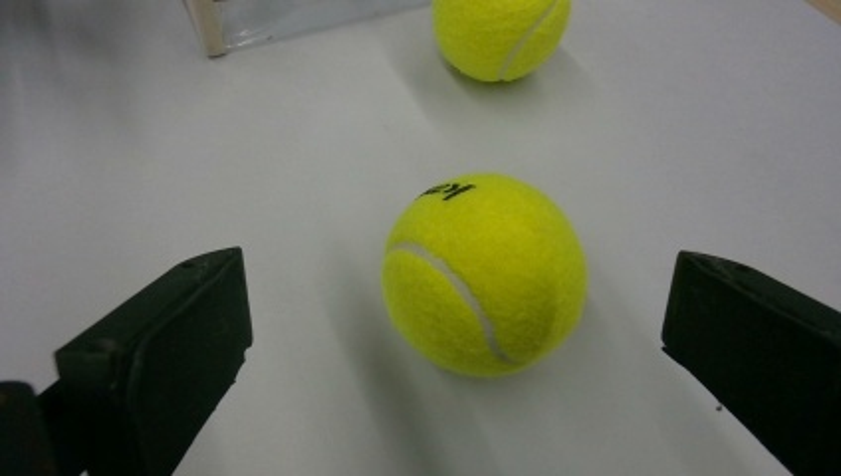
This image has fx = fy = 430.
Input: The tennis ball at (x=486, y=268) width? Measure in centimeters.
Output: Approximately 5.9 centimeters.
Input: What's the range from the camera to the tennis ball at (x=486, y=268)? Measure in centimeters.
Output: Approximately 11.4 centimeters.
